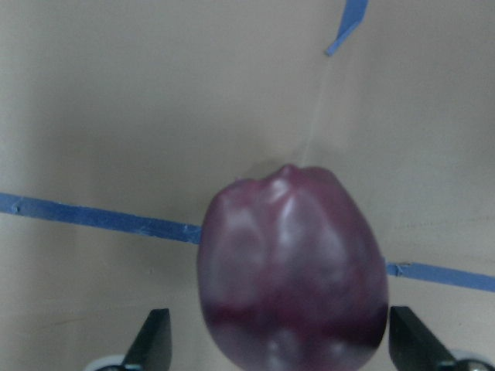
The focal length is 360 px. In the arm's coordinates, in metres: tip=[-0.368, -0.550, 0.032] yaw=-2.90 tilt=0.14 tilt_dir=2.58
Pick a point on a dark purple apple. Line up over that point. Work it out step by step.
Dark purple apple: pixel (292, 274)
Going straight down, the gripper lands at: (277, 315)
Error right in the image ≈ 0.004 m
Error up in the image ≈ 0.025 m
Image right, in the arm's axes = (cos(yaw), sin(yaw)) = (cos(-2.90), sin(-2.90)) = (-0.971, -0.239)
Image up, in the arm's axes = (-sin(yaw), cos(yaw)) = (0.239, -0.971)
Move = error right × image right + error up × image up = 0.004 × (-0.971, -0.239) + 0.025 × (0.239, -0.971) = (0.002, -0.025) m
Target = tip + move = (-0.368, -0.550) + (0.002, -0.025) = (-0.366, -0.575) m
Distance to move = √(0.002² + (-0.025)²) = 0.025 m
Lined up already (within 0.02 m)? 0.025 ≥ 0.02, so no
